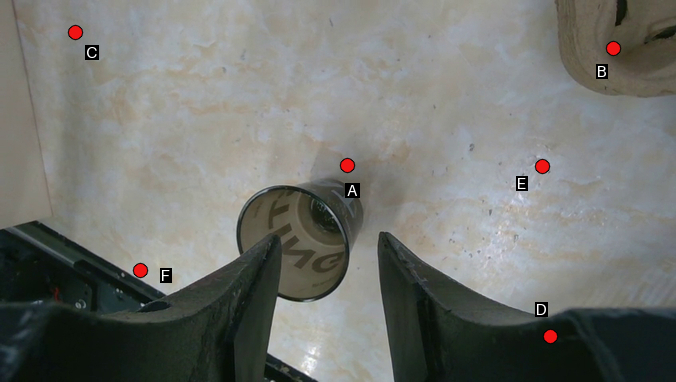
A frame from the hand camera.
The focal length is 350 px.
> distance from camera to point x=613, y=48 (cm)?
Point x=613, y=48 lies at roughly 19.1 cm from the camera.
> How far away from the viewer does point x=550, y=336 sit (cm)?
From where the picture was taken, point x=550, y=336 is about 3.8 cm away.
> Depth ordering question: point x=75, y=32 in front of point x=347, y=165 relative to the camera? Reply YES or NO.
NO
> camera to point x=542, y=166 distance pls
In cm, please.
In camera coordinates, point x=542, y=166 has a depth of 26.5 cm.
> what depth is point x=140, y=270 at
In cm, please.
Relative to the camera, point x=140, y=270 sits at a depth of 44.4 cm.
